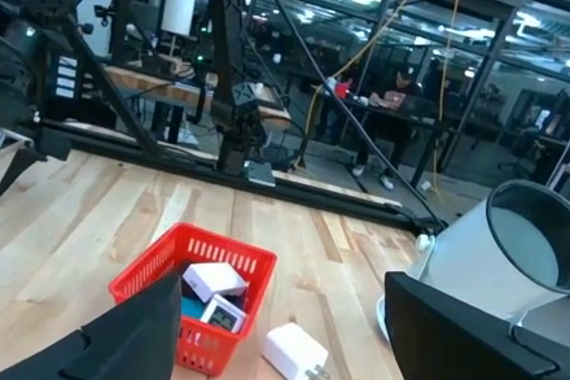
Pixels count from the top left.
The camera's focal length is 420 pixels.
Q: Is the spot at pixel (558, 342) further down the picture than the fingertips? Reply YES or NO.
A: YES.
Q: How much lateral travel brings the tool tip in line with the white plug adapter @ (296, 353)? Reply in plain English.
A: Compared with the fingertips, the white plug adapter @ (296, 353) sits off to the side by 2.7 cm right.
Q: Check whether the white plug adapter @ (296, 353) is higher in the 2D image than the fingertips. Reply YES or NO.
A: NO.
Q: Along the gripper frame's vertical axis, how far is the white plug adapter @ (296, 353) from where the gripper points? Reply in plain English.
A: The TCP, moving up or down in the end effector's frame to center on the white plug adapter @ (296, 353), needs to go 17.1 cm down.
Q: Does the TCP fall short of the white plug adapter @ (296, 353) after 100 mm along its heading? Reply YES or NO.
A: YES.
